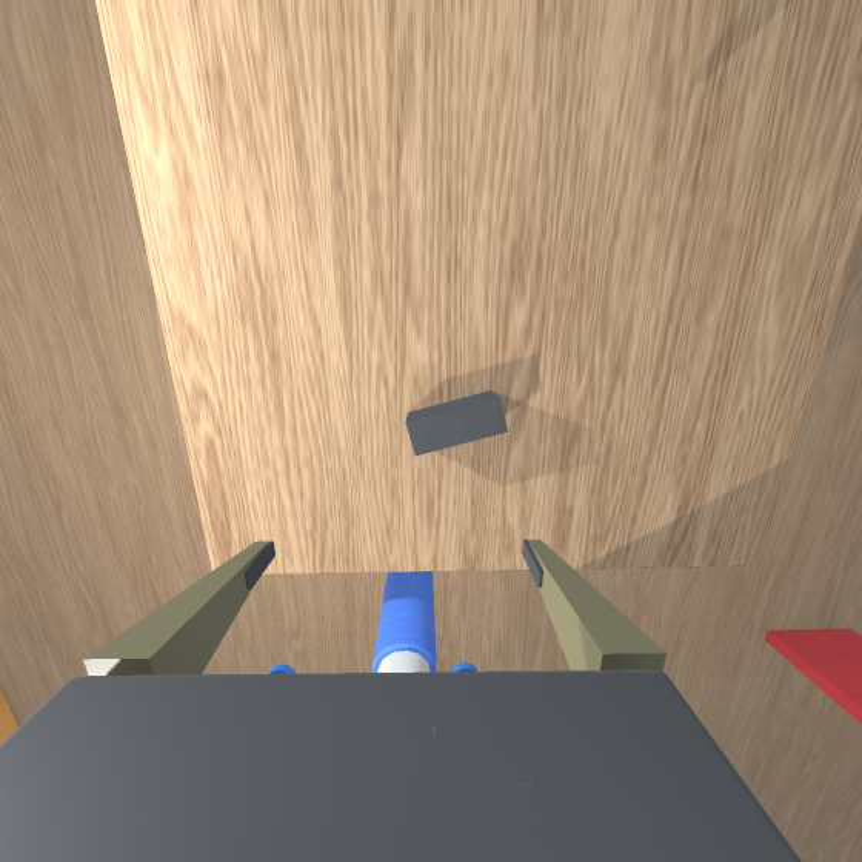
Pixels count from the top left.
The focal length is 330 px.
Wrist camera up/down from the gripper axis toward the point at column 427, row 51 - Up.
closer to gripper tips (the point at column 579, row 230, the block) - The block.
the point at column 574, row 199 L/R of the jaws - Right.
measured depth of the point at column 574, row 199 - 33 centimeters.
distance camera to the point at column 427, row 51 - 30 centimeters.
EE vertical move in image to aim at the point at column 574, row 199 - Up.
left or right from the gripper to the point at column 427, row 51 - Right.
